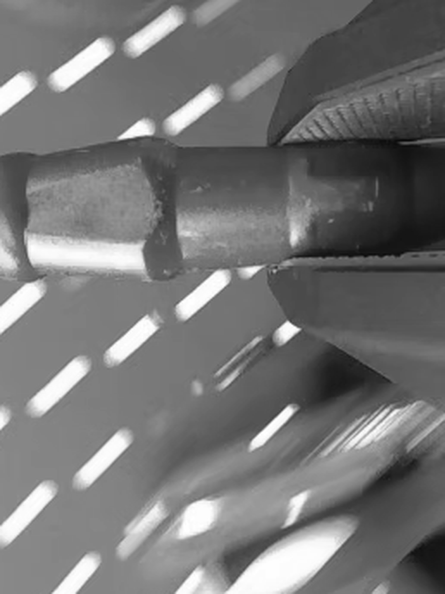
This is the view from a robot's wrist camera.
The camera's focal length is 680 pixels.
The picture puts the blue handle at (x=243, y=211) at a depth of 0.09 meters.
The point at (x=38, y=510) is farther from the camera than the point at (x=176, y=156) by 0.08 meters.
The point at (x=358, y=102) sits 0.07 meters from the camera.
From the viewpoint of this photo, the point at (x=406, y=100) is 0.07 meters away.
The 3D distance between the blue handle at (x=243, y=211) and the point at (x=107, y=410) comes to 0.10 meters.
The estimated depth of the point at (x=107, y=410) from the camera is 0.17 meters.
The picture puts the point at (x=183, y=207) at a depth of 0.09 meters.
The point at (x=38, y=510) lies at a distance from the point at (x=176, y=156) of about 0.11 meters.
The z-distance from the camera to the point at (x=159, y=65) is 0.17 meters.
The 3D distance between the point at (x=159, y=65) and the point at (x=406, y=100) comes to 0.11 meters.
